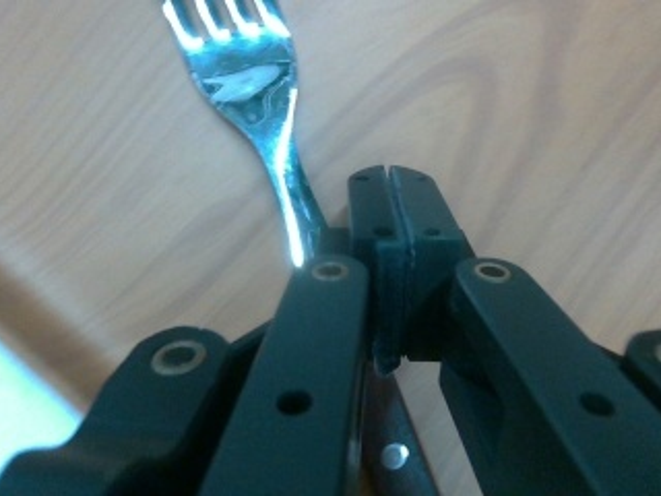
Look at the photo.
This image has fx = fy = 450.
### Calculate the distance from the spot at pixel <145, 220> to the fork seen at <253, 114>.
About 34 millimeters.

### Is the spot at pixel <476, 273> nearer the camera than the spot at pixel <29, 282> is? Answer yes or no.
Yes.

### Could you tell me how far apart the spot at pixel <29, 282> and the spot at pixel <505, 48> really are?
About 123 millimeters.

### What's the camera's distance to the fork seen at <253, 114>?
About 103 millimeters.

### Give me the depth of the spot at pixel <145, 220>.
About 102 millimeters.

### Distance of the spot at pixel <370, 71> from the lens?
About 107 millimeters.

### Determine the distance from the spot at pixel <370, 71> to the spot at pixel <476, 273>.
About 57 millimeters.

